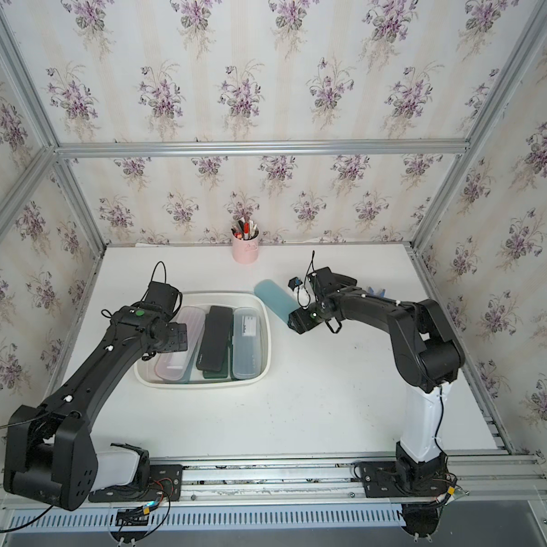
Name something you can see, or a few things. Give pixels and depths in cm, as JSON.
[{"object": "black pencil case", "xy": [216, 328], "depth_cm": 95.5}, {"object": "aluminium rail base", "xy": [220, 494], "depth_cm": 73.4}]
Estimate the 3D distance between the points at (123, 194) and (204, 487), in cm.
88.2
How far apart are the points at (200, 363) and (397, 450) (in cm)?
49.1
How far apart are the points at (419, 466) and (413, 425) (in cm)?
8.7
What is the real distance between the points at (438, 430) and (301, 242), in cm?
79.5
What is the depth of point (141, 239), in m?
1.244
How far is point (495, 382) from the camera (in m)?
0.910
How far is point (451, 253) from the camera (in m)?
1.106
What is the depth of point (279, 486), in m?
0.749
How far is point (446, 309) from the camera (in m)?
1.115
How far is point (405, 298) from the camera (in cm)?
108.6
